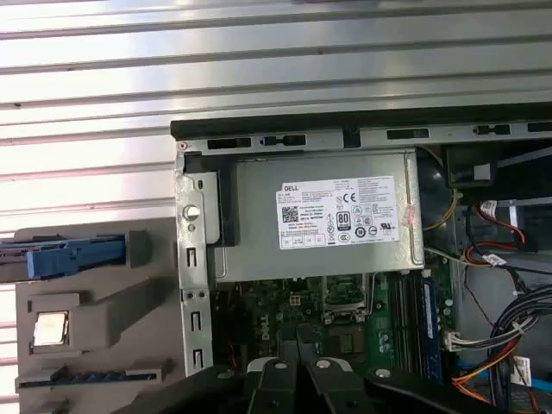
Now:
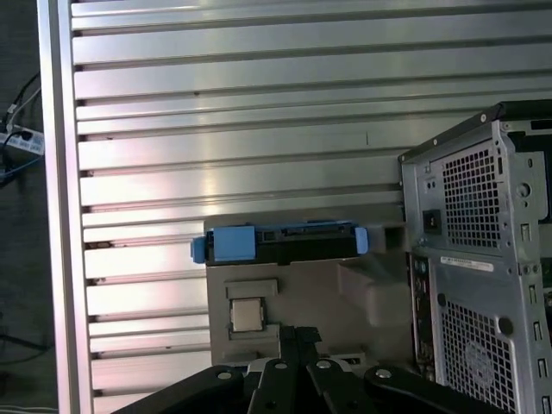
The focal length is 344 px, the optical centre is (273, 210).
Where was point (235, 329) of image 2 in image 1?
[37, 343]
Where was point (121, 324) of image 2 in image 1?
out of view
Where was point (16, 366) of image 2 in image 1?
out of view
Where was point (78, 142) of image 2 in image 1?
out of view
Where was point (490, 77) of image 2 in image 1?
[315, 87]
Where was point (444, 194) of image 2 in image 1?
hidden
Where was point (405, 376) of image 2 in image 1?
on the gripper
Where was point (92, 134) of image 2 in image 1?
out of view
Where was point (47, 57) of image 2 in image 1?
out of view
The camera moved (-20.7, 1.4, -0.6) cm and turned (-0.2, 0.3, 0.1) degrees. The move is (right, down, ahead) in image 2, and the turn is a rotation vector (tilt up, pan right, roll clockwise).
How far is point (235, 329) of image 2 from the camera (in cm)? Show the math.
In image 1: (37, 343)
Lens distortion: small
Without the rotation = (37, 343) rotated by (0.2, -0.3, -0.1) degrees = (35, 343)
Disparity in x = 35 - 235 = -200 px
Pixels from centre = 35 - 273 = -238 px
Depth = (focal length · move right - pixels from centre · move ahead) / disparity = (344 · (-20.7) - (-238) · (-0.6)) / (-200) = (-7120.8 - 142.8) / (-200) = -7263.6 / (-200) = 36.3 cm
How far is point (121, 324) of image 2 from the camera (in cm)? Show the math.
In image 1: out of view, so can't triangulate
Depth ≈ 37.2 cm
